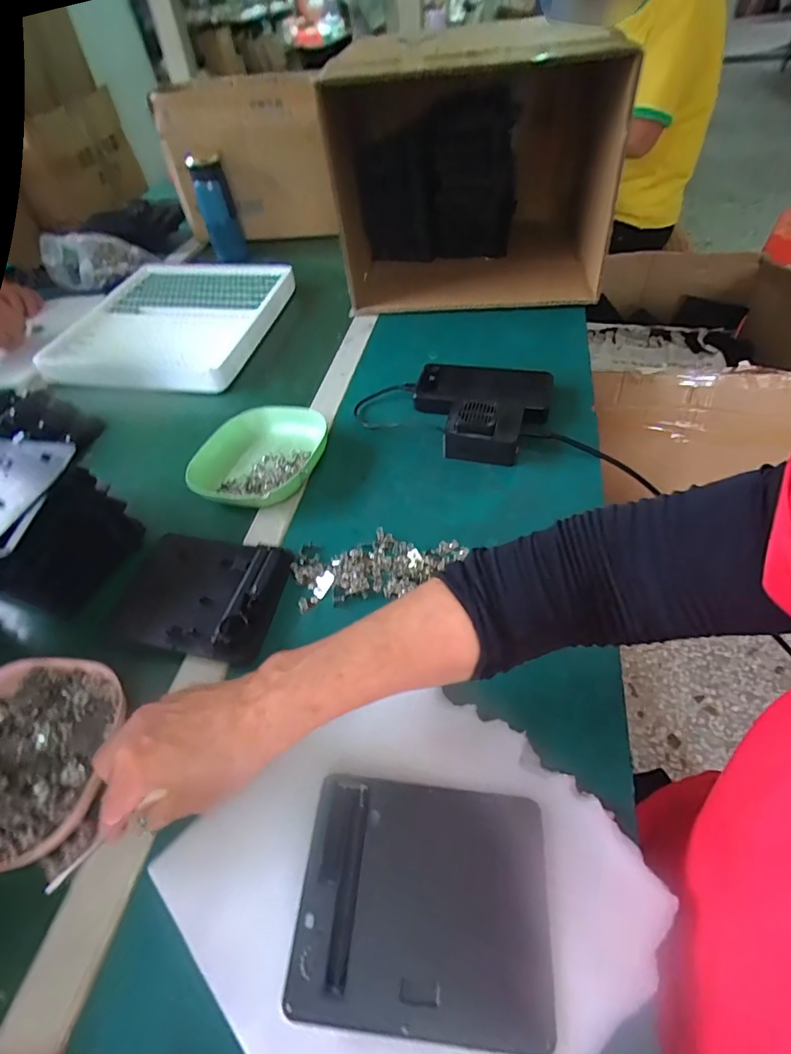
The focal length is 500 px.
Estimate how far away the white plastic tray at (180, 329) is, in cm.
77.7
